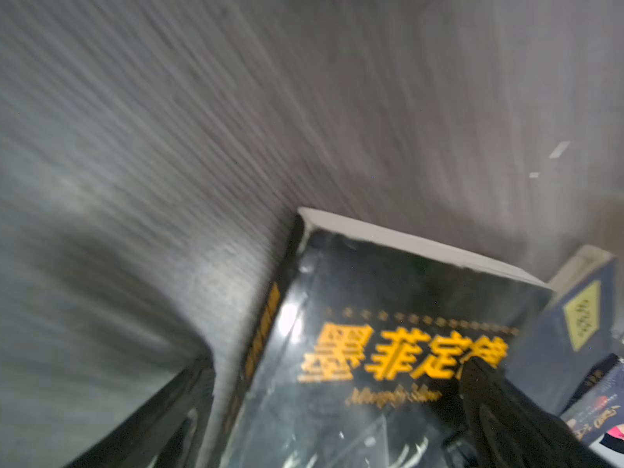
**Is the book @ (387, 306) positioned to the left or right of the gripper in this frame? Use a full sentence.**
In the photo, the book @ (387, 306) is found to the right of the gripper.

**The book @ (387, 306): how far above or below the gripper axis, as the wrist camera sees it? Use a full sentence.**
In the gripper's frame, the book @ (387, 306)'s up/down displacement from the approach line is 1.7 cm up.

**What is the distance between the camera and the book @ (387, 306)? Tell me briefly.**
The camera depth at the book @ (387, 306) is 10.0 cm.

